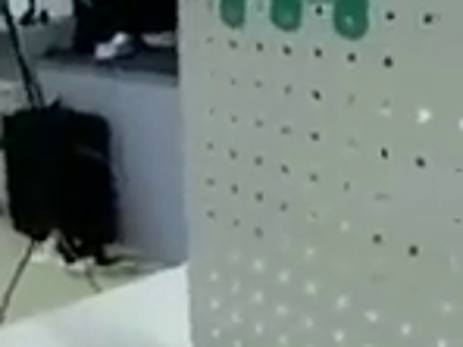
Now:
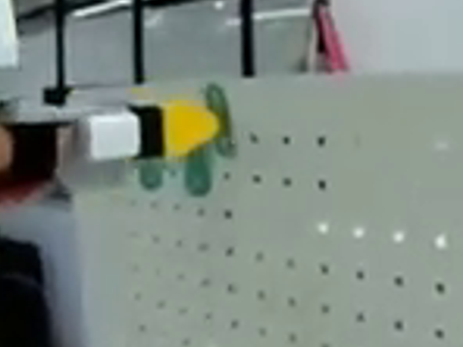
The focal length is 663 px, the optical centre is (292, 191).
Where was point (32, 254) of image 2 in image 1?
[99, 127]
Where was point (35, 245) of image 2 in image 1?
[102, 117]
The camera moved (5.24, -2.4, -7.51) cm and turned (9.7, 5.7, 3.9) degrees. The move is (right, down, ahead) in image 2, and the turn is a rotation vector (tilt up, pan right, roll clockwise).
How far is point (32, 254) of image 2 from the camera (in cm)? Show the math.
Match in image 1: (99, 127)
Lens distortion: too large to triangulate
Estimated depth ≈ 259.0 cm
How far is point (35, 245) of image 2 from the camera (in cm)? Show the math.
Match in image 1: (102, 117)
Lens distortion: too large to triangulate
Estimated depth ≈ 260.4 cm
